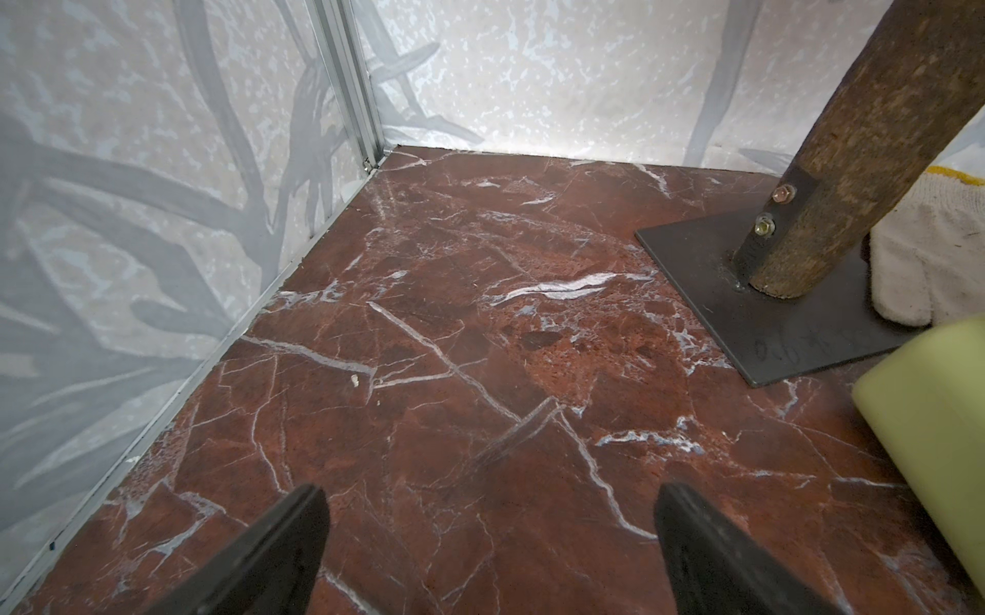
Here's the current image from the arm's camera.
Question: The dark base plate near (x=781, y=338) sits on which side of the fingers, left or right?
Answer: right

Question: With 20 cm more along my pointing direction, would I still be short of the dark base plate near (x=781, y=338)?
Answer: Nope.

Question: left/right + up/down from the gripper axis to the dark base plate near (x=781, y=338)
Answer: Right 18.6 cm / down 2.8 cm.

